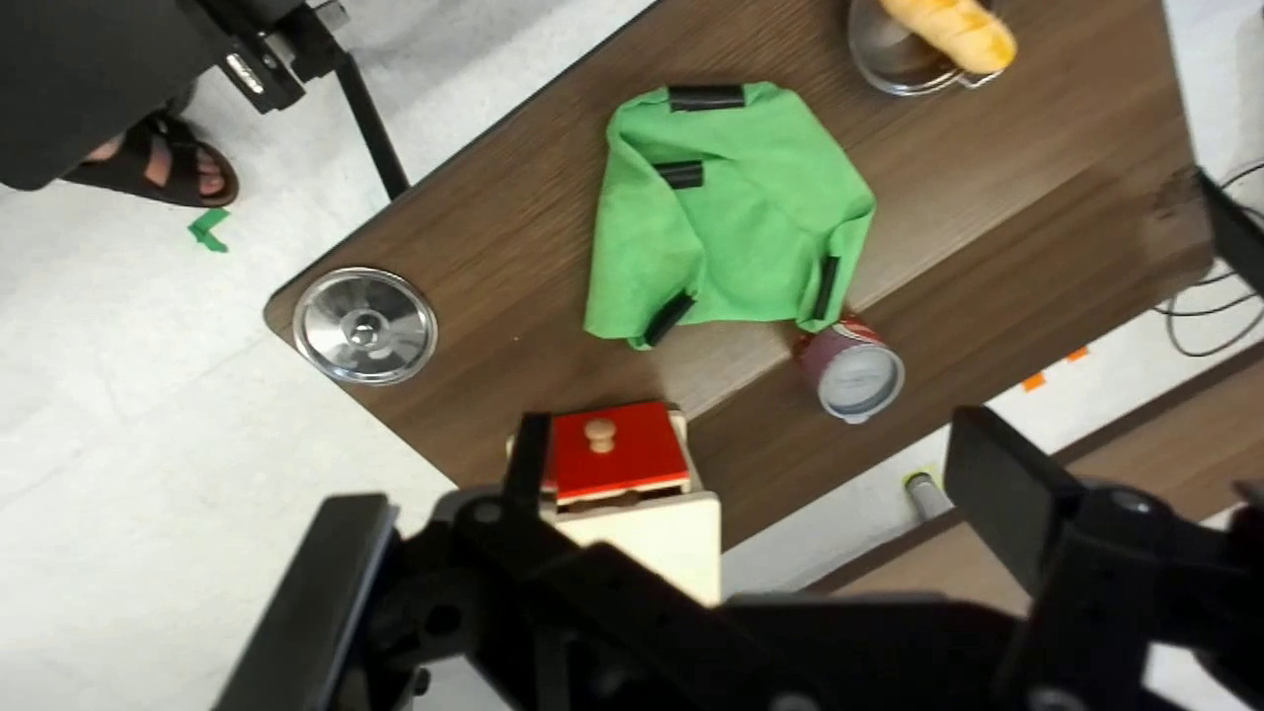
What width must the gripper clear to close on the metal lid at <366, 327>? That'd be about 0.100 m.
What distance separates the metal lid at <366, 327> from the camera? 0.526 m or so.
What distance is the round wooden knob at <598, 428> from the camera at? The round wooden knob at <598, 428> sits about 0.539 m away.
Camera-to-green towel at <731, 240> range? It's roughly 0.522 m from the lens.
